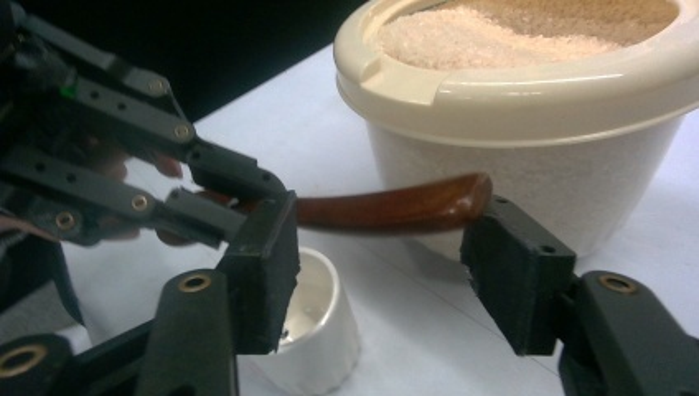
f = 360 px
How far is the spot at (647, 269) from me, looking through this camera, in centimeters? Just the number.

22.2

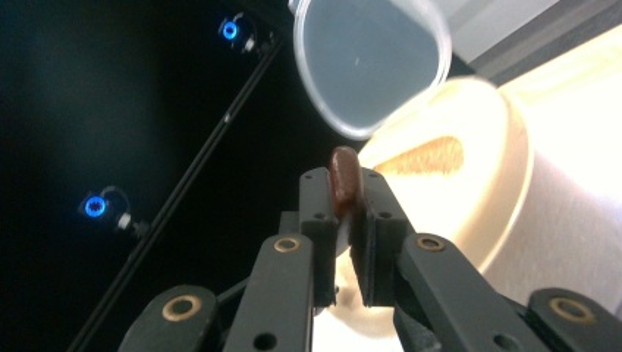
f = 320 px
How far is the spot at (282, 106) from me, looking through this camera, in centimeters? Just the number.

139.6

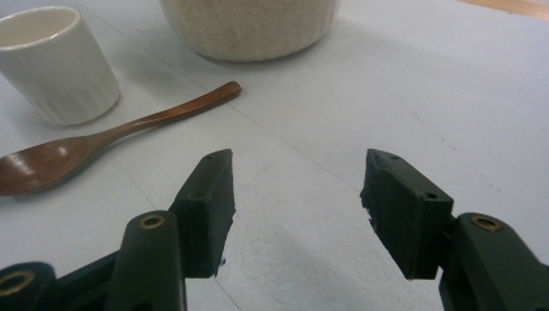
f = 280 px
How far is the spot at (39, 95) from me, looking through this camera, in centimeters? Just the number.

19.4

